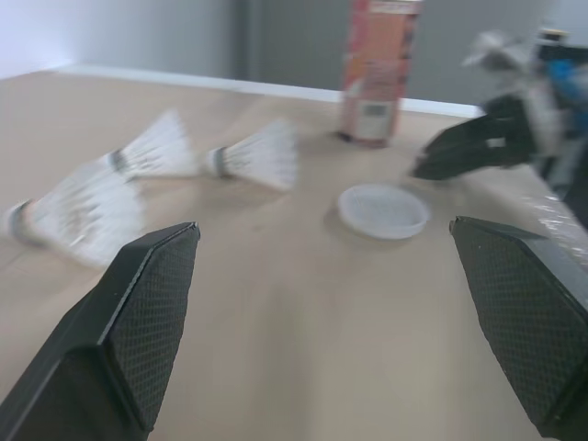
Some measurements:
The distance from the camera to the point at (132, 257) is 7.0 cm.
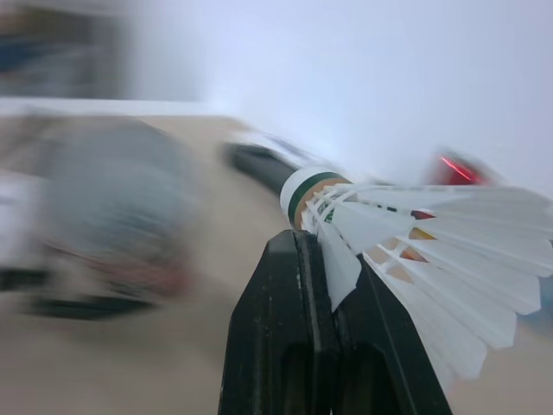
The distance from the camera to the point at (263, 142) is 67.4 cm.
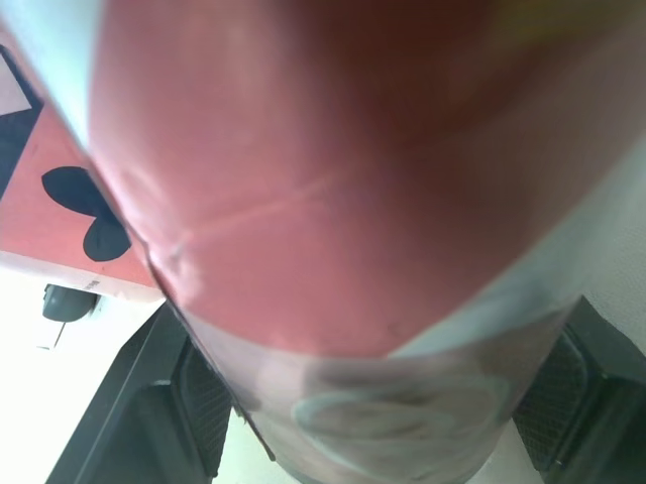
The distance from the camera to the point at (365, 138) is 4.2 cm.
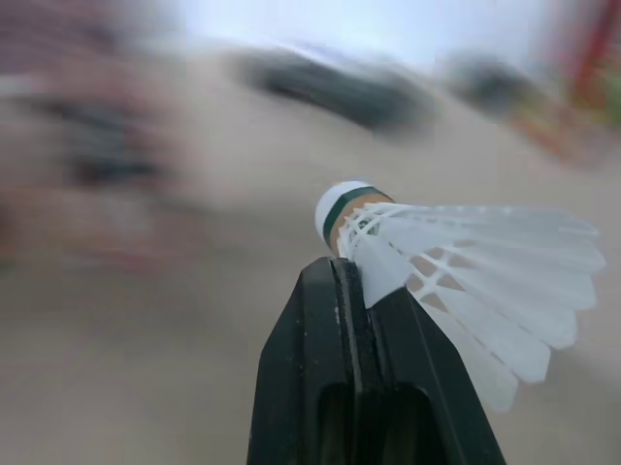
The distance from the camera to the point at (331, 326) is 6.4 cm.
